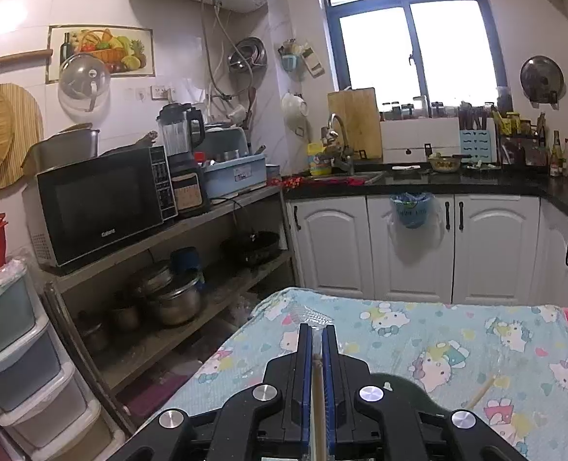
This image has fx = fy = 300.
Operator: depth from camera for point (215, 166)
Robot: 1184 millimeters
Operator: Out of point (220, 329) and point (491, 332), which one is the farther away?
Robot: point (220, 329)
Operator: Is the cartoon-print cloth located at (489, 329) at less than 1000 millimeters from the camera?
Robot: yes
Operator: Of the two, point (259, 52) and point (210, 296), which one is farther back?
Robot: point (259, 52)
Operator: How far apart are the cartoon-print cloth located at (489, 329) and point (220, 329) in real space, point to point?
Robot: 1020 millimeters
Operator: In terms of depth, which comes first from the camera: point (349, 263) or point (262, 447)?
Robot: point (262, 447)
